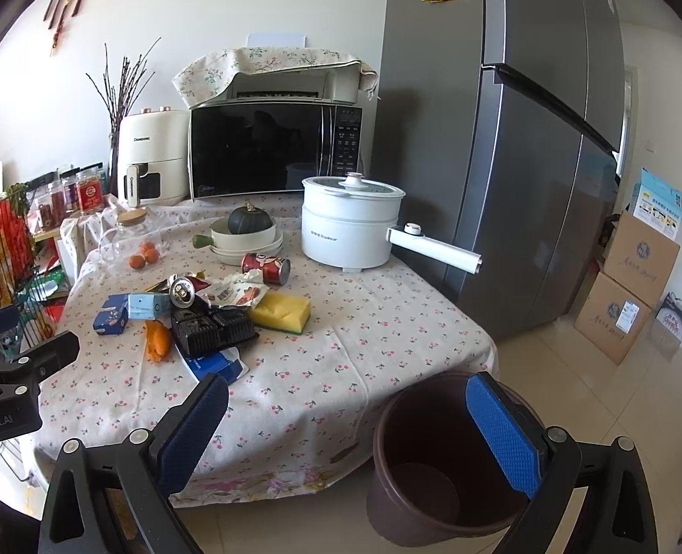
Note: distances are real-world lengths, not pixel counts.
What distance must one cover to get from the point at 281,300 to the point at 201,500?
359 mm

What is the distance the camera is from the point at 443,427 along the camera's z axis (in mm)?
444

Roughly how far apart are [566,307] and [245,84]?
1492mm

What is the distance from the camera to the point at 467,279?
2.131ft

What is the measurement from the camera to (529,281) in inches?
30.22

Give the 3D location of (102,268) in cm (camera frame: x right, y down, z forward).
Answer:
(-60.4, -3.1, 54.1)

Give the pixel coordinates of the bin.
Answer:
[443,469]

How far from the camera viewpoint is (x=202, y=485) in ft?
0.921

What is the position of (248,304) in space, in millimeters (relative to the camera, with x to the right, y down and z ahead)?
(-139, 40, 412)

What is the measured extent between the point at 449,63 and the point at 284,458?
90.8 centimetres

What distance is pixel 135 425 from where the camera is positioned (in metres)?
0.240

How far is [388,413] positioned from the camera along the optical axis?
337 mm

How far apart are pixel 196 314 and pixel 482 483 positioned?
58.0 centimetres

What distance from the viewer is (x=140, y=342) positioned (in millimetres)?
369

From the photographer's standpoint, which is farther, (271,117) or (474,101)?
(271,117)

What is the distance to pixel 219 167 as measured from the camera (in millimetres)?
646

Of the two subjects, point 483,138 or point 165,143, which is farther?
point 165,143

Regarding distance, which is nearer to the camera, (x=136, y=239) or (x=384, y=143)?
(x=136, y=239)
